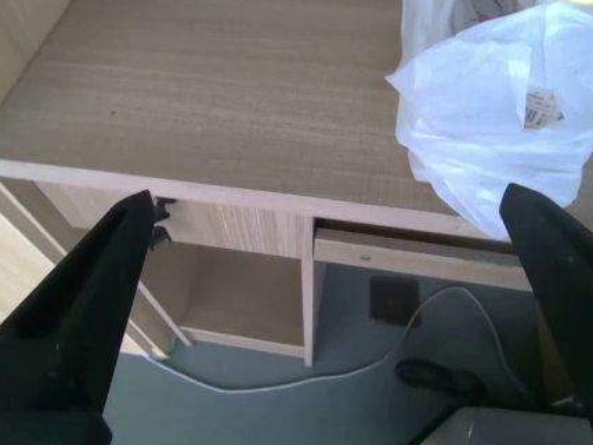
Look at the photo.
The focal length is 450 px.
### Depth-wise, how much farther is the spot at (x=268, y=199) than the spot at (x=528, y=18), in cm? Reply in plain English.
The depth gap between the spot at (x=528, y=18) and the farther spot at (x=268, y=199) is 13.5cm.

### Going by depth from the camera, is the spot at (x=0, y=62) the nearer one relative to the spot at (x=299, y=6)?
Yes.

### What is the depth value of the spot at (x=201, y=97), in cm? Reply in plain English.
The spot at (x=201, y=97) appears at a camera distance of 41.1cm.

### Range to the spot at (x=206, y=22), in cm? Reply in plain English.
The spot at (x=206, y=22) appears at a camera distance of 46.6cm.

### Give the 3D distance separating the spot at (x=206, y=22) and the spot at (x=268, y=199). I need it in cm. Reply in plain English.
The distance of the spot at (x=206, y=22) from the spot at (x=268, y=199) is about 22.7cm.

